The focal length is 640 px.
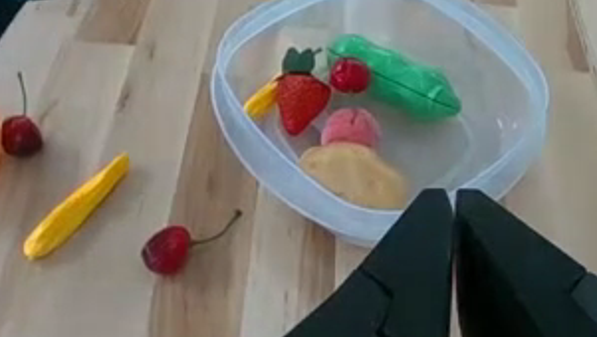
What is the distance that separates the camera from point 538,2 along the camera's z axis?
0.463 metres

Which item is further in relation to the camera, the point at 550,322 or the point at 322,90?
the point at 322,90

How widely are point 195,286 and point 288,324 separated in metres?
0.050

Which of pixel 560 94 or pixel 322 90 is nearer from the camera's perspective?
pixel 322 90

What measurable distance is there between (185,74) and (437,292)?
14.26 inches

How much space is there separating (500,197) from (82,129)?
0.243 meters

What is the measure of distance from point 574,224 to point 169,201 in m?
0.228

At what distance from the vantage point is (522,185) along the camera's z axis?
37.2cm

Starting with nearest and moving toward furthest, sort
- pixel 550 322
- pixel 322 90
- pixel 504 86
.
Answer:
pixel 550 322
pixel 322 90
pixel 504 86

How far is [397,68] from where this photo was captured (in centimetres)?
37.9

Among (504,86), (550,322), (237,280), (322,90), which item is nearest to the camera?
(550,322)

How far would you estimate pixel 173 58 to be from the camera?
419mm

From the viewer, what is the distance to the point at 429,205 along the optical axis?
96 mm

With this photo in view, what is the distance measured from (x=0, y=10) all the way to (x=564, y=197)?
30.4 centimetres

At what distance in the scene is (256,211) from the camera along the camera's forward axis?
0.360 meters

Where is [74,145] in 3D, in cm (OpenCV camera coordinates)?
(-12.2, -1.4, 38.1)

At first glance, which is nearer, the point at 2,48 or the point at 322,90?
the point at 322,90

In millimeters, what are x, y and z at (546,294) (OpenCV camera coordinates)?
(26, 13, 66)

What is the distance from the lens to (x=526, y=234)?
3.23 inches

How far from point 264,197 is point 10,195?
130 mm

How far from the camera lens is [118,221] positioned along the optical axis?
35.7 cm

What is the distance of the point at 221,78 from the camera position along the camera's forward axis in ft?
1.211

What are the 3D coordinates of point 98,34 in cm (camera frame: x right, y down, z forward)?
(-12.6, -8.6, 42.9)
